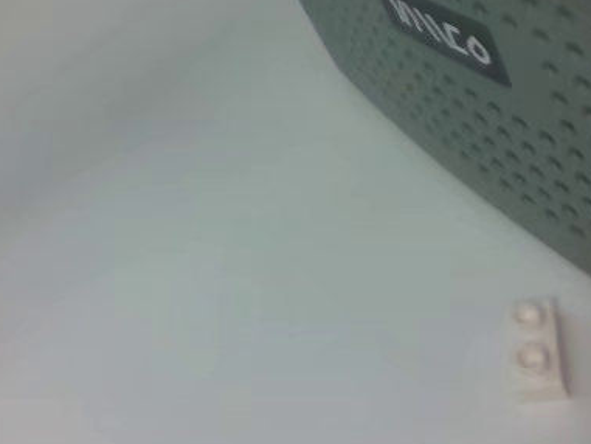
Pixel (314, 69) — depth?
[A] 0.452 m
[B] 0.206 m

A

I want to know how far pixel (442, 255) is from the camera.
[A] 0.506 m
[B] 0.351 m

B

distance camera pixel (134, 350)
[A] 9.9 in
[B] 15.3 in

B

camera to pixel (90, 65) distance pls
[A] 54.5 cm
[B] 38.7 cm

A

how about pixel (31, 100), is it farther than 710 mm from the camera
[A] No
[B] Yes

A

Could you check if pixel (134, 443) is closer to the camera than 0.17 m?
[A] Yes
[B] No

B

